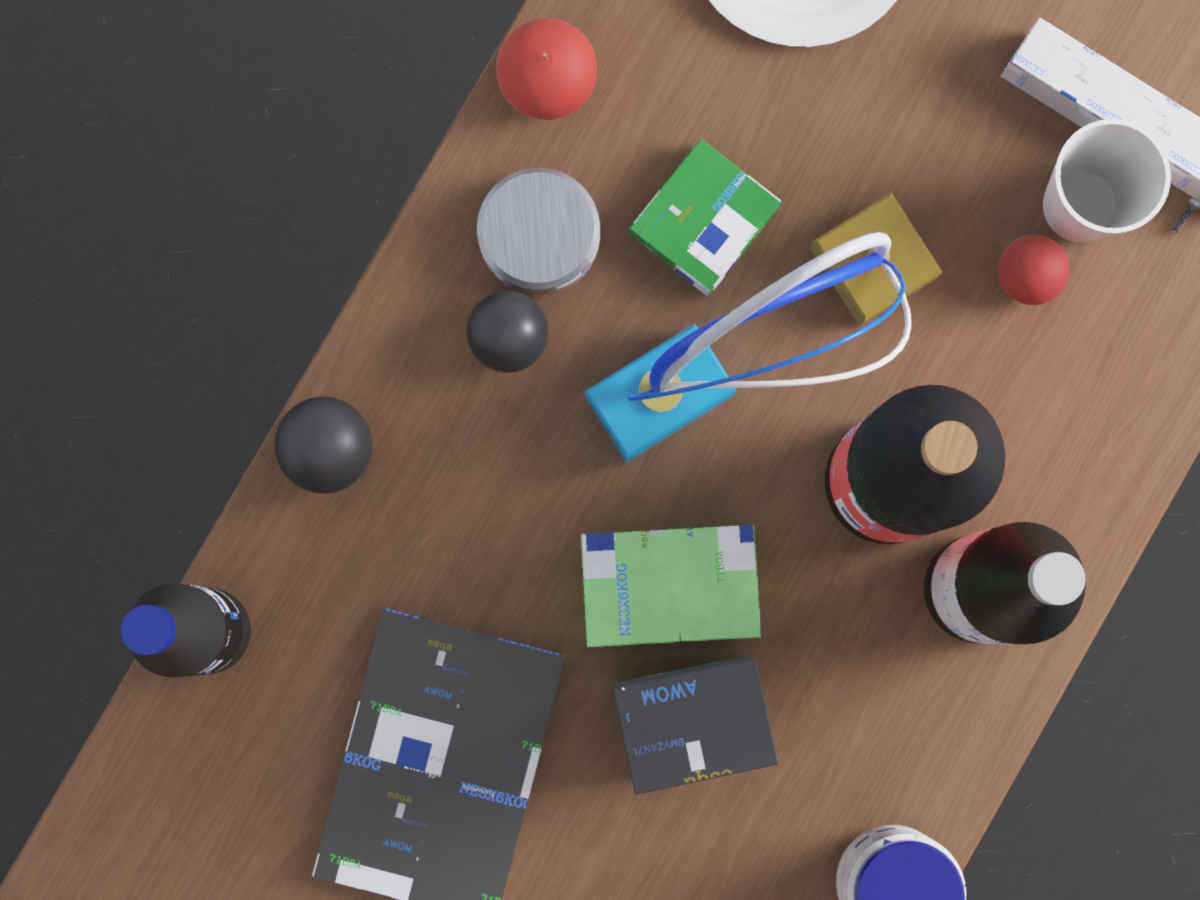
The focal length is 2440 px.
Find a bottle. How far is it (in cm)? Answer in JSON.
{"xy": [186, 630], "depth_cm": 151.8}
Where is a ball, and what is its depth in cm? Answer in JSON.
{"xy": [323, 445], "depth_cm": 164.1}
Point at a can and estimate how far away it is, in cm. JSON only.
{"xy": [538, 231], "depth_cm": 168.4}
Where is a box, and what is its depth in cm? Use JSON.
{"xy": [704, 217], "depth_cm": 169.4}
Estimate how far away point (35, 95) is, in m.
2.48
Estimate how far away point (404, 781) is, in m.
1.68
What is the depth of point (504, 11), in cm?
248.3
